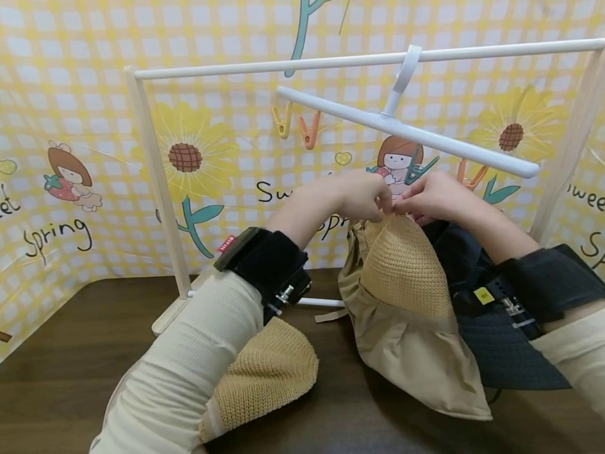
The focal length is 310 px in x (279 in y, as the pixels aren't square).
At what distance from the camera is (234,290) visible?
0.23m

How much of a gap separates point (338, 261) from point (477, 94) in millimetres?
455

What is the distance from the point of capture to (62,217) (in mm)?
608

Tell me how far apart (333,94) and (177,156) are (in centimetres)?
29.6

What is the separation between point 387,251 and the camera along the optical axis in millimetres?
385

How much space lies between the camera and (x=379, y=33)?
0.51 metres

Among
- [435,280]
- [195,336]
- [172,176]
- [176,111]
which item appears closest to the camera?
[195,336]

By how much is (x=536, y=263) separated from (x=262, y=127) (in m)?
0.43

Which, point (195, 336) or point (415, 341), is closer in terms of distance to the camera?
point (195, 336)

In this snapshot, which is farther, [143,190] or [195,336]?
[143,190]

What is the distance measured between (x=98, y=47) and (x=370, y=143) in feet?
1.57

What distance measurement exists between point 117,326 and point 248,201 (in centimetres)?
36.0

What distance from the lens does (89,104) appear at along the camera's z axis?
0.49 m

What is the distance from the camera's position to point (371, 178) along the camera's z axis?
12.59 inches

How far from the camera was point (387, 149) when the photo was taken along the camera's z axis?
0.61 m

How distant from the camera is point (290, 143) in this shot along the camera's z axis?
55.2cm

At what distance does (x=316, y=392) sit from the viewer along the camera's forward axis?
0.42 metres

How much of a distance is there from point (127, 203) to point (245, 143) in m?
0.26

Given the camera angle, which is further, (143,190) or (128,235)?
(128,235)

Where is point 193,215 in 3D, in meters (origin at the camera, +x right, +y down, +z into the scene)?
(-0.219, -0.025, 0.609)

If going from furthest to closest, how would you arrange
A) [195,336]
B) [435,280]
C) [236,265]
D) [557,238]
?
[557,238] > [435,280] > [236,265] > [195,336]

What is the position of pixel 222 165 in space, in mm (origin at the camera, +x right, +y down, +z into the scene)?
(-147, -125, 557)

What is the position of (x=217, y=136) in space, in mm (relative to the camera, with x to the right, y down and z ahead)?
(-146, -174, 524)
